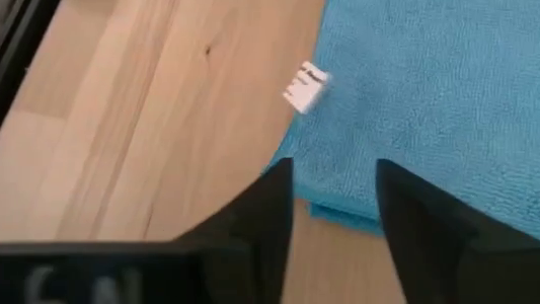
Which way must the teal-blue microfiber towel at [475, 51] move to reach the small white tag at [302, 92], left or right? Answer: left
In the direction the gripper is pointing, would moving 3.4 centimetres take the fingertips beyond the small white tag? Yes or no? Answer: no
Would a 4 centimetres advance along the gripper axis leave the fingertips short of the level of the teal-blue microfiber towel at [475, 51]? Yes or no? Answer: yes
